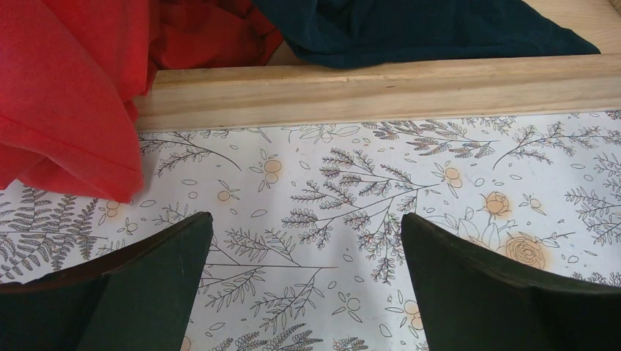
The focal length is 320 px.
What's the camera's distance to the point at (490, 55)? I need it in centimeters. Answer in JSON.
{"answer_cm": 23.0}
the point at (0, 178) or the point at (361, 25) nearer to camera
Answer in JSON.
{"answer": "point at (0, 178)"}
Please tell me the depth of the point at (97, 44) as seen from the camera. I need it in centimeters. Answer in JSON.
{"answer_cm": 15.1}
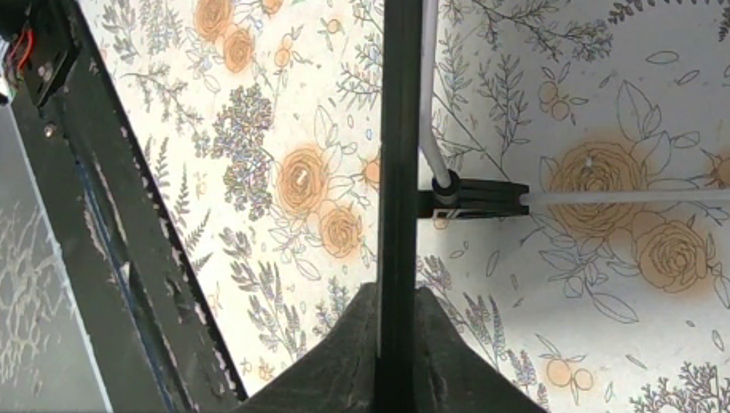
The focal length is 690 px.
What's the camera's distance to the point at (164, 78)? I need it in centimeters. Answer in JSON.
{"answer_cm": 48.6}
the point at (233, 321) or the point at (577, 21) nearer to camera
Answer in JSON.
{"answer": "point at (577, 21)"}
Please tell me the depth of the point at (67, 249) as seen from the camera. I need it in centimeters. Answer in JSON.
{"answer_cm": 54.9}
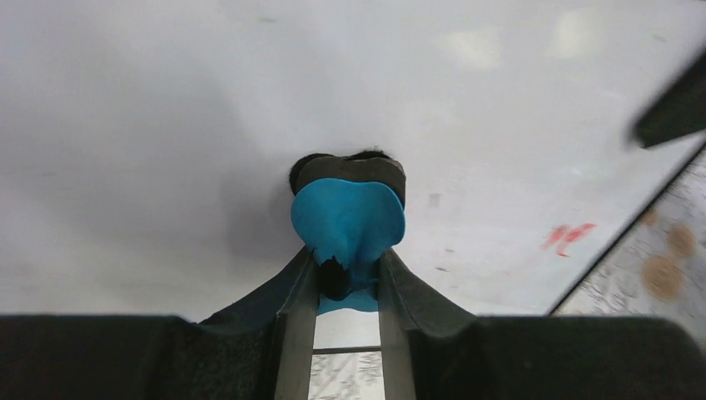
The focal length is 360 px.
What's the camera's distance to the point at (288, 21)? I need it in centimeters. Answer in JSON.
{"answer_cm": 8.4}
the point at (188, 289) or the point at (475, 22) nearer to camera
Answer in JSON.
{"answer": "point at (475, 22)"}
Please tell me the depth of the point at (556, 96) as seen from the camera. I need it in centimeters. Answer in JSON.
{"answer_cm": 11.3}
